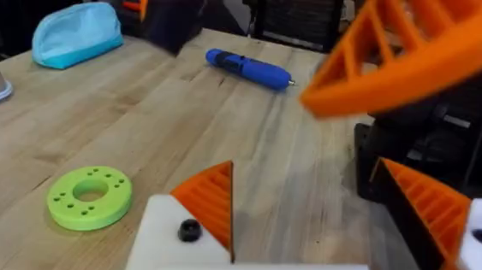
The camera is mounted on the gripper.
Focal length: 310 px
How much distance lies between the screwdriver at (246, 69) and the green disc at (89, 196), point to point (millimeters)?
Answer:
~432 millimetres
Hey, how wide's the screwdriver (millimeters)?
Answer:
~44 millimetres
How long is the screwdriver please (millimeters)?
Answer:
~215 millimetres
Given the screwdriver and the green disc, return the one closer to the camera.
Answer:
The green disc
